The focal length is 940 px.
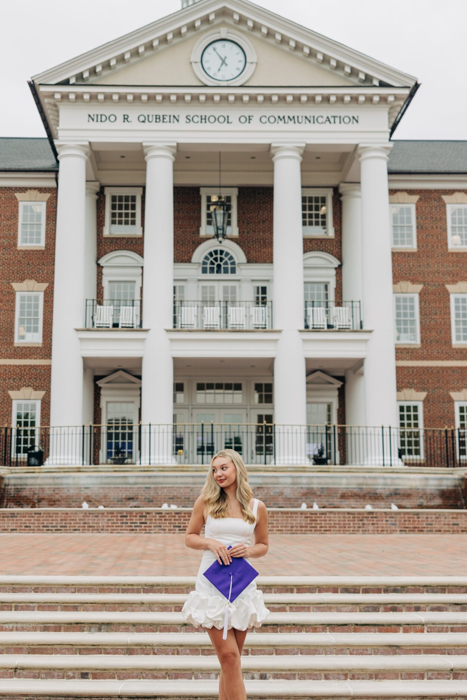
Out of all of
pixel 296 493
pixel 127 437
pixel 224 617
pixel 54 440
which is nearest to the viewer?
pixel 224 617

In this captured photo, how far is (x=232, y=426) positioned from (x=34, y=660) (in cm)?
2405

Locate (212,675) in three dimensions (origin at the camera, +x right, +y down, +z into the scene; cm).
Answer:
(-18, 273, 798)

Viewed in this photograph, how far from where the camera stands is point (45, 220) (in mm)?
33460

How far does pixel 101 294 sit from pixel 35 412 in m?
4.64

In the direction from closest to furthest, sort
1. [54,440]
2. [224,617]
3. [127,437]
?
[224,617] < [54,440] < [127,437]

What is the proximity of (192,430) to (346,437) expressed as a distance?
5202 millimetres

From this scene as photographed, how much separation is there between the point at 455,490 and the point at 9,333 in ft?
55.0

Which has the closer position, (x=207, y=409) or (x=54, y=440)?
(x=54, y=440)

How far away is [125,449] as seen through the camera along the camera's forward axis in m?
32.1

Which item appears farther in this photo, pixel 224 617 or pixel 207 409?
pixel 207 409

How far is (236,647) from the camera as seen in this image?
238 inches

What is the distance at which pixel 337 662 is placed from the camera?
26.6 ft

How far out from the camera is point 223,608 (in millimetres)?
6025

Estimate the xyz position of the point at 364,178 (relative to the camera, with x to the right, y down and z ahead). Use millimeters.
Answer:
(4050, -5314, 29272)

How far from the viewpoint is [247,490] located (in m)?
6.18

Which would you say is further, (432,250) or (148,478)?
(432,250)

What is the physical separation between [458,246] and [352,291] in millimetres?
4512

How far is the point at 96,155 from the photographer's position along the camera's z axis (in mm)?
31258

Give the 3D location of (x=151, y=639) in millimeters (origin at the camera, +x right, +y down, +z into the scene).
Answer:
(-724, 2552, 8391)

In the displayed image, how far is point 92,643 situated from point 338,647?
2167 millimetres

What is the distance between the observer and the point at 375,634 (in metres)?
8.76

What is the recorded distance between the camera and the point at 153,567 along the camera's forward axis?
11459 mm
